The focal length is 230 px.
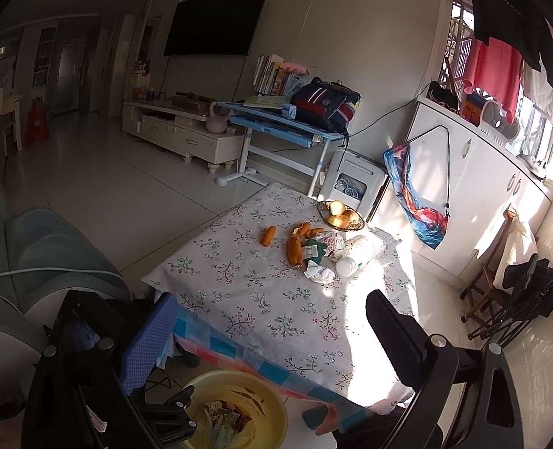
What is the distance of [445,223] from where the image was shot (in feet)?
3.689

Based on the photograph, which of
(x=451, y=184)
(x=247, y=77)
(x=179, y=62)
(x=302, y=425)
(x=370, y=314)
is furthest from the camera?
(x=179, y=62)

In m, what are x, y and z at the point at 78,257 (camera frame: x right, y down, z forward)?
(-0.517, 0.084, 0.437)

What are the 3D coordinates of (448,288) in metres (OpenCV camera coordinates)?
(1.203, 0.440, 1.244)

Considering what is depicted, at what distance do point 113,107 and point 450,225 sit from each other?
4649 millimetres

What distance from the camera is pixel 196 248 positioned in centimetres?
42.4

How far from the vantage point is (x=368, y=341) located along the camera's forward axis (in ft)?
1.094

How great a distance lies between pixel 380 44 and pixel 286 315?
5.664 ft

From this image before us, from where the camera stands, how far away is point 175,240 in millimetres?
1053

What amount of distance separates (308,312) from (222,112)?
165.8 centimetres

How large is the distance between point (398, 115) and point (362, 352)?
59.41 inches

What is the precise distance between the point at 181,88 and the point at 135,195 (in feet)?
4.848

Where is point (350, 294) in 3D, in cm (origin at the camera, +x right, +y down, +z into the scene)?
(14.8, 13.8, 42.9)

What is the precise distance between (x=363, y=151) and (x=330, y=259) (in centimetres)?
125.6

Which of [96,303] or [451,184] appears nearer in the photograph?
[96,303]

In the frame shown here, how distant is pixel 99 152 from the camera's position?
5.544 ft

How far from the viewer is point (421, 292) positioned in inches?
45.84

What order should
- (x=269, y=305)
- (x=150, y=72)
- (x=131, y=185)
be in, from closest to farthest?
1. (x=269, y=305)
2. (x=131, y=185)
3. (x=150, y=72)

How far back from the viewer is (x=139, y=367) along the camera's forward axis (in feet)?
0.204

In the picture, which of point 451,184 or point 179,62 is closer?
point 451,184

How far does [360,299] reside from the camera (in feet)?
1.382

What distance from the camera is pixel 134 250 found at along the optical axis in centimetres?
91.7

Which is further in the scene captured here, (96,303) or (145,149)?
(145,149)
